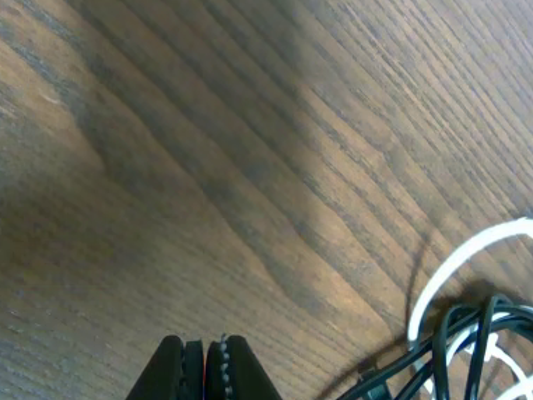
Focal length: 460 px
<question>Which direction, right or left in the image, do you nudge the black plug seen at (378, 397) to move it farther from the wood grain seen at (108, 150)?</question>
<answer>right</answer>
<question>Counting sideways only, which of the wood grain seen at (108, 150) or the black plug seen at (378, 397) sits farther from the left side of the frame?</question>
<answer>the black plug</answer>
